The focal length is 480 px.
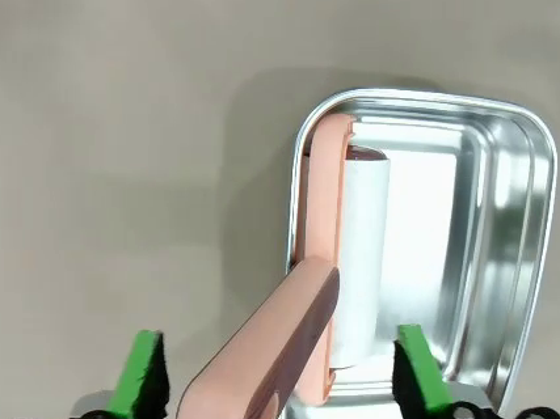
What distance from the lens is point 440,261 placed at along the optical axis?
26.1 cm

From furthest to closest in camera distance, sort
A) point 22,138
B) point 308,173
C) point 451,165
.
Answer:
point 451,165 > point 22,138 > point 308,173

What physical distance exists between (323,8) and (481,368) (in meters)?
0.21

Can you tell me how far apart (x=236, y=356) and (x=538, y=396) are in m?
0.28

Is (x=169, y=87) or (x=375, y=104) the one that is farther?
(x=169, y=87)

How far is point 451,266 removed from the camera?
0.26 meters

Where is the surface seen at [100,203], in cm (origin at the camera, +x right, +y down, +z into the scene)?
(-9.2, -0.3, 23.4)

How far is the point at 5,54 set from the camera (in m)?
0.21

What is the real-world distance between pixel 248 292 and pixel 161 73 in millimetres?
122

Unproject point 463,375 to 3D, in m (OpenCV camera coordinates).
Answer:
(0.111, 0.099, 0.261)

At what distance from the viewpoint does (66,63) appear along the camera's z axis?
217 millimetres

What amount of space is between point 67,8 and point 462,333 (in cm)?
28.5

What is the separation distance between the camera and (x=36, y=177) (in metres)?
0.23

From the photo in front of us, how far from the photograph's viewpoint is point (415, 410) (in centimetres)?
10.9

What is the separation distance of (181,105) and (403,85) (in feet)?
0.38

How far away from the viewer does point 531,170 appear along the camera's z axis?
209 mm

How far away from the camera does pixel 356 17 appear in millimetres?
229

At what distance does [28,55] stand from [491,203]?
259 mm

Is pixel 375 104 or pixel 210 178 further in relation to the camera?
pixel 210 178

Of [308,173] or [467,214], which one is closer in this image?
[308,173]

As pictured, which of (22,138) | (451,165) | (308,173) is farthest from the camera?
(451,165)

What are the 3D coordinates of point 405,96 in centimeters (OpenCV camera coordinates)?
(5.1, -4.6, 18.5)

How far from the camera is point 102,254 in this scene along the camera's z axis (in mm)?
239
